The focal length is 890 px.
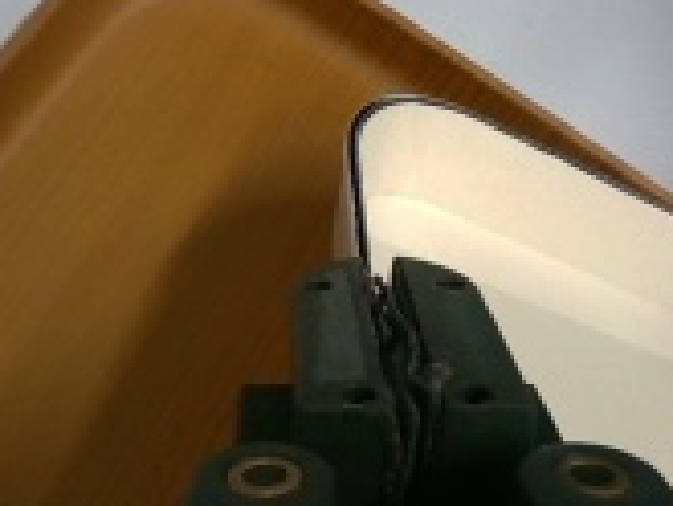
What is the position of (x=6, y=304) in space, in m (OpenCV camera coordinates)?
(-0.058, 0.009, 0.152)

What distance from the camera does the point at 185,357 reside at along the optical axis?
0.160 m

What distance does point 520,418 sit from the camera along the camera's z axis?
0.078 meters

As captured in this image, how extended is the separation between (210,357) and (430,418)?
87 millimetres

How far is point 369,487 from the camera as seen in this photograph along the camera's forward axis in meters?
0.078

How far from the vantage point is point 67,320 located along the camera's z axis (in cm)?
15.4

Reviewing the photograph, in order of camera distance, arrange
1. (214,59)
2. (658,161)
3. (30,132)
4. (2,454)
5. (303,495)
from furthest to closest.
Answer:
(658,161) → (214,59) → (30,132) → (2,454) → (303,495)

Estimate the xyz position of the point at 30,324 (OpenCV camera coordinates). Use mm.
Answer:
(-54, 12, 152)

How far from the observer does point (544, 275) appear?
0.187 m

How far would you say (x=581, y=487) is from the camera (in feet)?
0.229

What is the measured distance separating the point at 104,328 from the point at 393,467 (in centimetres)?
9.0

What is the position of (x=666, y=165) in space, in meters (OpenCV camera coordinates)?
(0.081, -0.021, 0.223)

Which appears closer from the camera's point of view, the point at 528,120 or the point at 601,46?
the point at 528,120

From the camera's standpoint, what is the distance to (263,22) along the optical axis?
0.635 feet

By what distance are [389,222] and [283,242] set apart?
0.021 meters

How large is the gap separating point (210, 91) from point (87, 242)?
0.042 m

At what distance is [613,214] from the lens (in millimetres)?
185

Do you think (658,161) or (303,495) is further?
(658,161)

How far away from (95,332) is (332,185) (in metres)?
0.058

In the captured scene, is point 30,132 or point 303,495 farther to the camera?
point 30,132

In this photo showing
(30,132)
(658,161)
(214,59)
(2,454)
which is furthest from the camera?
(658,161)

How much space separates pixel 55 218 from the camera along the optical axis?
16.0cm
